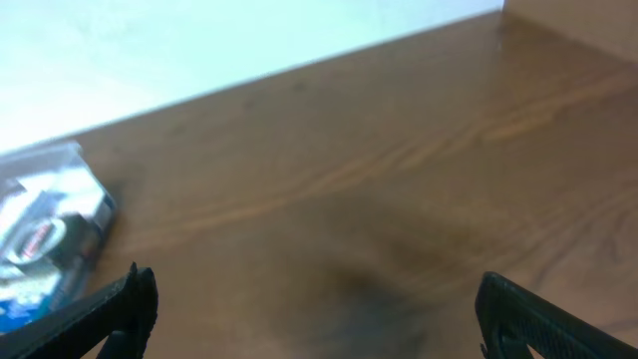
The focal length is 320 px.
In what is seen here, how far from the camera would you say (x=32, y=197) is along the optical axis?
384 millimetres

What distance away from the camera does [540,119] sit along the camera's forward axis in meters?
0.41

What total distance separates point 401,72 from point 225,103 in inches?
12.48

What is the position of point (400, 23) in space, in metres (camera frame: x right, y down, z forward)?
(0.168, -0.308, 0.642)

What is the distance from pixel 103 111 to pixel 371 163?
523mm

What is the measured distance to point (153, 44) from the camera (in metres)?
0.56

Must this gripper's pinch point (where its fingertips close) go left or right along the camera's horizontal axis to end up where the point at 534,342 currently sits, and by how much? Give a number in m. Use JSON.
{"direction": "right", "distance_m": 0.049}

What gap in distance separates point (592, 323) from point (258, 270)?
11.08 inches

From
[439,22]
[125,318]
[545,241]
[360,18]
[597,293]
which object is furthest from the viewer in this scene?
[439,22]

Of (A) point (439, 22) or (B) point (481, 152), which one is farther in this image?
(A) point (439, 22)

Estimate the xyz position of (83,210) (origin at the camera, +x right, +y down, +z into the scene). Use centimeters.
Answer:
(-28.2, 4.0, 38.8)

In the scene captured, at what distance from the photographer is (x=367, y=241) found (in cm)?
32.9

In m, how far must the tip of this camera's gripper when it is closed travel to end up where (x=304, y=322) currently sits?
0.21

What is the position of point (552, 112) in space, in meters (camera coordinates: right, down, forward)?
(0.308, -0.086, 0.417)

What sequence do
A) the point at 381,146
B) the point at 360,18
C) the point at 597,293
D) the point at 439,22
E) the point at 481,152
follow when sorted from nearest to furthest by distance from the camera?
the point at 597,293, the point at 481,152, the point at 381,146, the point at 360,18, the point at 439,22

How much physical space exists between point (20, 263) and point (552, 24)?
84.7 cm

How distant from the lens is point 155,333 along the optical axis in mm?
300

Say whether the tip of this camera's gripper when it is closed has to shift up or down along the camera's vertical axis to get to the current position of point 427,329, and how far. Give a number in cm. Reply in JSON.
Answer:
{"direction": "down", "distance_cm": 8.8}

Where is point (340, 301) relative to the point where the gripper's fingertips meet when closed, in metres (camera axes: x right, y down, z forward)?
(0.022, 0.076, 0.196)

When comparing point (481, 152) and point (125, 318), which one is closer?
point (125, 318)

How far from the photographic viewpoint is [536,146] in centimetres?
38.0

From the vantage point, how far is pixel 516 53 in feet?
1.75

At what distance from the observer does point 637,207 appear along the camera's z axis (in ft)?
0.99

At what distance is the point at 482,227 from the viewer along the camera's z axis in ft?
1.04

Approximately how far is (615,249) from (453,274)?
0.14m

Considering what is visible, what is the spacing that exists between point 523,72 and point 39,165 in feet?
2.25

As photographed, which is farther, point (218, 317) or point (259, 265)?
point (259, 265)
